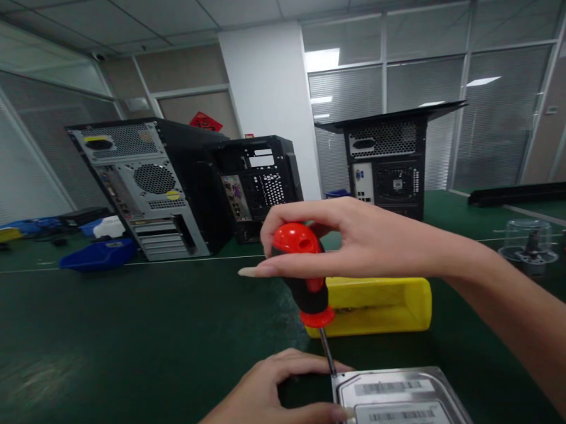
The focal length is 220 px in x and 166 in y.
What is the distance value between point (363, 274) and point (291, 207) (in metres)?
0.065

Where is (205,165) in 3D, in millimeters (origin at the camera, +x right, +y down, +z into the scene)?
(-184, -150, 568)

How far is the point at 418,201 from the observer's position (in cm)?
47.3

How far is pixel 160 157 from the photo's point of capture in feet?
1.651

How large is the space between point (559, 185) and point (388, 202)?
0.733 meters

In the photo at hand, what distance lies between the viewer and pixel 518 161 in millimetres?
3128

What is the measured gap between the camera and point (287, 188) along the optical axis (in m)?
0.556

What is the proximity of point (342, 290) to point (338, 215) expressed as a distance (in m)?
0.233

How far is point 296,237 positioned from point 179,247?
54.7cm

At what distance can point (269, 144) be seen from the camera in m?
0.512

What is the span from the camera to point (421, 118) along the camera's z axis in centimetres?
41.2

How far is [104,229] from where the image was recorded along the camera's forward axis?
3.156 feet

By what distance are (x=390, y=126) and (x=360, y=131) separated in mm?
61

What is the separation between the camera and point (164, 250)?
61.3 centimetres

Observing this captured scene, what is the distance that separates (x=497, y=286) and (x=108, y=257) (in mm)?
748

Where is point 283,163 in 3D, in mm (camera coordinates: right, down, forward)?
(2, -151, 519)

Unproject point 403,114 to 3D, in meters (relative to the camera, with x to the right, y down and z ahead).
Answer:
(0.239, -0.256, 0.413)

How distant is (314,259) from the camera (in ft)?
0.370
